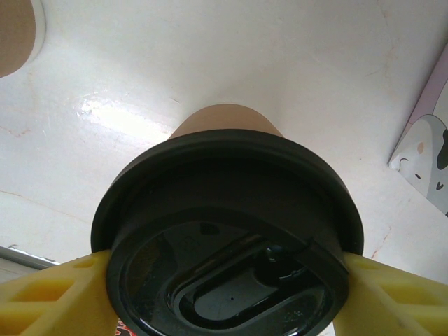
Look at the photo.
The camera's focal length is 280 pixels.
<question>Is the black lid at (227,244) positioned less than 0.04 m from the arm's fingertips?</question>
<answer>Yes.</answer>
